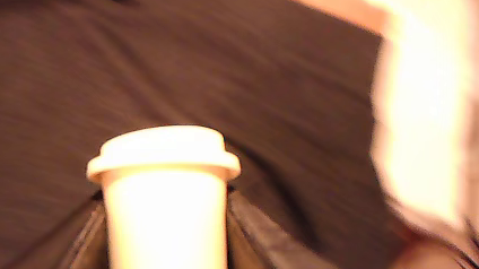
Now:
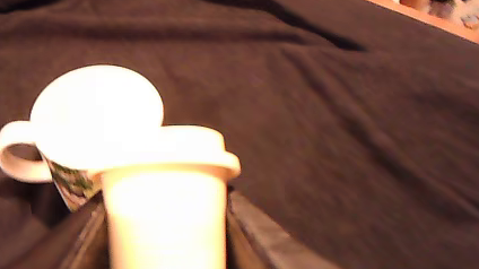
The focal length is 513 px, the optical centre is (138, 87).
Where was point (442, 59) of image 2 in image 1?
[213, 1]
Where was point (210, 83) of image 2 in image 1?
out of view
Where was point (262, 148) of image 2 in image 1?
[38, 124]
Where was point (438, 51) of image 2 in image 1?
out of view
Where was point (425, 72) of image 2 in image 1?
[197, 18]
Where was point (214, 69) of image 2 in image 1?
out of view
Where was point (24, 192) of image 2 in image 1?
out of view
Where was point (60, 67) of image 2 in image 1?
out of view
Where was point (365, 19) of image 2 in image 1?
out of view
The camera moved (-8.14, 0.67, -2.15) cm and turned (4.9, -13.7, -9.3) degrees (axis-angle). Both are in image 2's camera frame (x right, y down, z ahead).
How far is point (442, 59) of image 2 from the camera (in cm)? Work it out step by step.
Match in image 1: (213, 1)
Lens distortion: small
Corrected for the turn = (213, 1) rotated by (-4.9, 13.7, 9.3) degrees = (354, 66)
Shift in x = 354 - 442 = -88 px
Pixels from centre = 354 - 138 = 216 px
Depth = (focal length * move right - pixels from centre * move ahead) / shift = (513 * (-8.14) - 216 * (-2.15)) / (-88) = (-4175.82 - (-464.4)) / (-88) = -3711.42 / (-88) = 42.2 cm
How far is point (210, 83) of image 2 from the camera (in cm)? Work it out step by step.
Match in image 1: out of view, so can't triangulate
Depth by eye: about 42.9 cm
